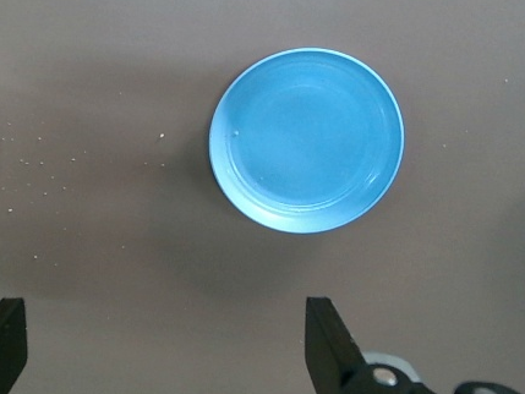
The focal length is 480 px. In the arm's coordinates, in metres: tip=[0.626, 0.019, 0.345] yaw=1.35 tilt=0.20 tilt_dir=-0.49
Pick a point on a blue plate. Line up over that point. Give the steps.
Blue plate: pixel (307, 140)
Where the gripper would land: (204, 95)
Gap right in the image ≈ 0.109 m
Gap up in the image ≈ -0.049 m
Image right, in the arm's axes = (cos(yaw), sin(yaw)) = (cos(1.35), sin(1.35)) = (0.219, 0.976)
Image up, in the arm's axes = (-sin(yaw), cos(yaw)) = (-0.976, 0.219)
Move = gap right · image right + gap up · image up = 0.109 · (0.219, 0.976) + (-0.049) · (-0.976, 0.219) = (0.072, 0.096) m
New position = tip + move = (0.626, 0.019) + (0.072, 0.096) = (0.698, 0.115) m
Distance to move = √(0.072² + 0.096²) = 0.120 m
Already lined up (within 0.02 m)? 0.120 ≥ 0.02, so no
